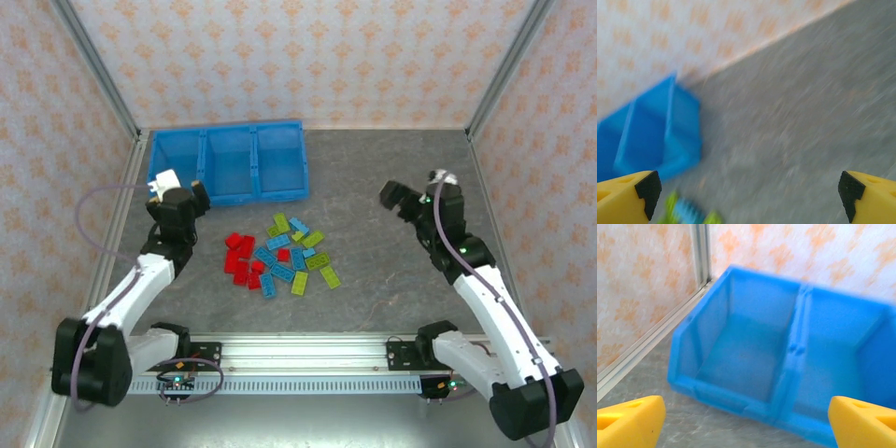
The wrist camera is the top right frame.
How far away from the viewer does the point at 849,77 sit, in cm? roughly 36.3 cm
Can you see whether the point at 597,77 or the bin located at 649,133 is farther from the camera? the point at 597,77
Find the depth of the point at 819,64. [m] roughly 0.411 m
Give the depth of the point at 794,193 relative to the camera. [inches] roughly 12.0 in
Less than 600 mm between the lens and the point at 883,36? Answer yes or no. yes
